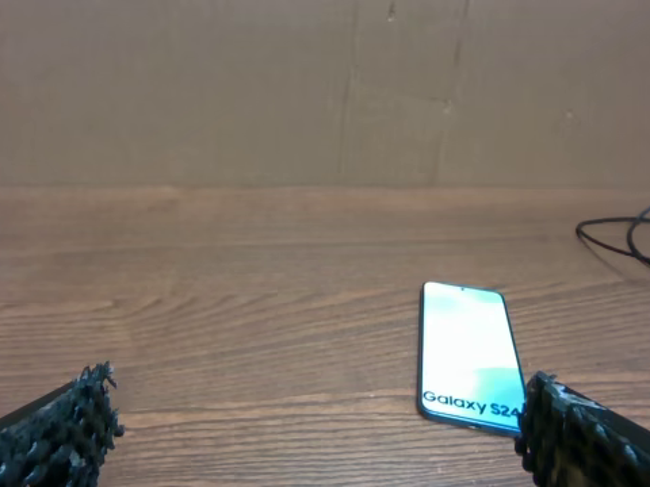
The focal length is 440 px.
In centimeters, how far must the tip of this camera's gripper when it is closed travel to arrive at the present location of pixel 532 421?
4.7

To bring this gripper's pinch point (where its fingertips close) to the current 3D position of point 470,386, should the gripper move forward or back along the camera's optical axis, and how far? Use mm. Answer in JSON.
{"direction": "forward", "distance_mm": 216}

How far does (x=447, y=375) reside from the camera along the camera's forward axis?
31.9 centimetres

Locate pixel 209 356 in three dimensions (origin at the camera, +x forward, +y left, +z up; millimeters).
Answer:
(328, 87, -85)

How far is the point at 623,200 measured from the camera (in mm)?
665

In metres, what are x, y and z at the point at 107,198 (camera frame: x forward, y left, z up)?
(0.539, 0.268, 0.056)

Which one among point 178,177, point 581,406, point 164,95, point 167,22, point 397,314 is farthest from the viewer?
point 178,177

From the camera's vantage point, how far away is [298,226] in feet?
1.686

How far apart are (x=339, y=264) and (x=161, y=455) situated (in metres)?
0.246

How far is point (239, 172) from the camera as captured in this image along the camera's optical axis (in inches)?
23.76

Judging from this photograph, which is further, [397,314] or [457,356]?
[397,314]

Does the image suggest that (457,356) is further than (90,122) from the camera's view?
No

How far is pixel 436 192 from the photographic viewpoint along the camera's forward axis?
2.083 feet

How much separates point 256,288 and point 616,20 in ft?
1.960

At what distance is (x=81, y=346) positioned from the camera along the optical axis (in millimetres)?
327

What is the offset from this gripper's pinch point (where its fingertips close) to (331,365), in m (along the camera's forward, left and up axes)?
(0.234, -0.006, -0.058)

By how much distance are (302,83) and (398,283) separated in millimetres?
293

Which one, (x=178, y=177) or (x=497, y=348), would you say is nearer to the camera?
(x=497, y=348)

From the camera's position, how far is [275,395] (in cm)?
30.2

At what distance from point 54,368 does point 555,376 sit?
37.0 cm

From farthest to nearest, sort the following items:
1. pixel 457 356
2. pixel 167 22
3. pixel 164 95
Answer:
pixel 164 95, pixel 167 22, pixel 457 356

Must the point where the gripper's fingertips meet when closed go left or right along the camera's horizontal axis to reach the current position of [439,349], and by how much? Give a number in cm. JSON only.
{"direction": "right", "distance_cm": 9.0}

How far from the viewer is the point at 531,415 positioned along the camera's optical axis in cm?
9.7

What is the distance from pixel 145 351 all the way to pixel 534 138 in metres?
0.601

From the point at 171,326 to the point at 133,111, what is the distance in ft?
1.047

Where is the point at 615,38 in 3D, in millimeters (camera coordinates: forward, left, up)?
(600, -398, 281)

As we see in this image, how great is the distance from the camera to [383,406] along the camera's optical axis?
301mm
